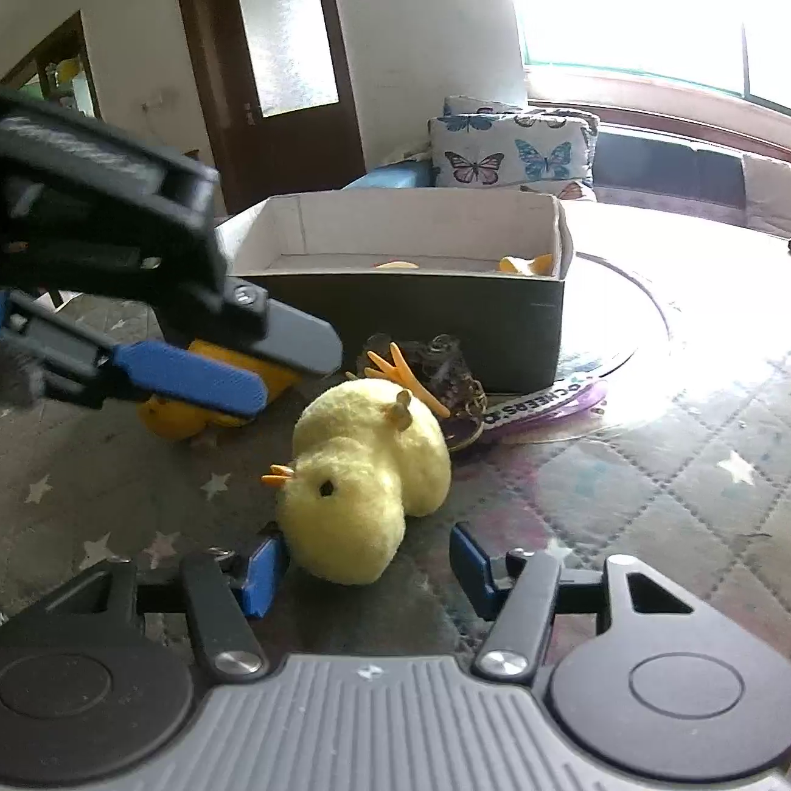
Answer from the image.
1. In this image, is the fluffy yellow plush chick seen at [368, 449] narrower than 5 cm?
no
